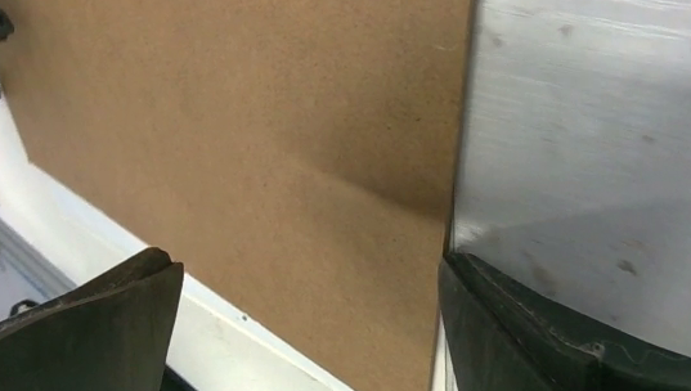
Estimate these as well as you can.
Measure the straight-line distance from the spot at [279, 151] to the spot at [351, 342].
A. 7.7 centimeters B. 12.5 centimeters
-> A
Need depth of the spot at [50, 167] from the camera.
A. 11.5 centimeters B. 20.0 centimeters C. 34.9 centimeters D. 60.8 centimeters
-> C
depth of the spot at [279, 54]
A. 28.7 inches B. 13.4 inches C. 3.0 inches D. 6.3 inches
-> D
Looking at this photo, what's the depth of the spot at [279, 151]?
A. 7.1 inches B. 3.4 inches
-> A
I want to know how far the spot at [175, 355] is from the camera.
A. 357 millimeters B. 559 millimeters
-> A
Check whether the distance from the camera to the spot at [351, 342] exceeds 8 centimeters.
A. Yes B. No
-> A
